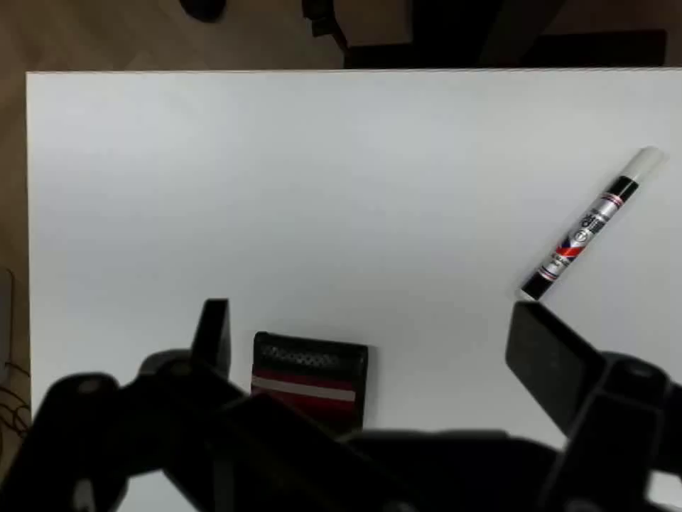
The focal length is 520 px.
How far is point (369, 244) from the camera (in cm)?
47.4
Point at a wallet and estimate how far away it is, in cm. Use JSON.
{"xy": [307, 372], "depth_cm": 47.6}
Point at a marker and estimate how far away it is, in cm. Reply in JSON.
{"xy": [580, 235], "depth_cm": 41.4}
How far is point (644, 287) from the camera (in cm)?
42.0
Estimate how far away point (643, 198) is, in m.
0.412
